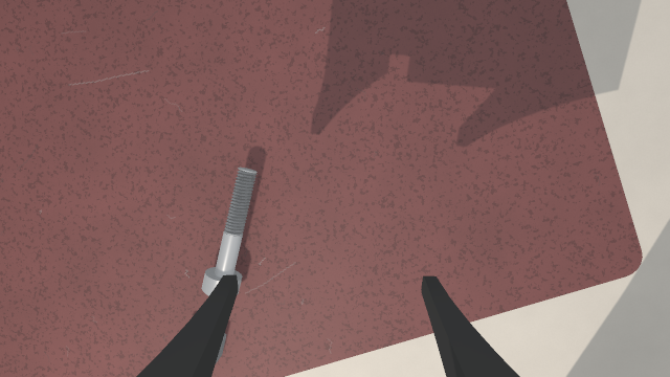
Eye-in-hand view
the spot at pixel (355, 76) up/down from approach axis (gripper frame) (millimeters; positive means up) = 69
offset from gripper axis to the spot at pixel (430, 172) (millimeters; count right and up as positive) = (62, 15)
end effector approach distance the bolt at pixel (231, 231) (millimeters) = 66
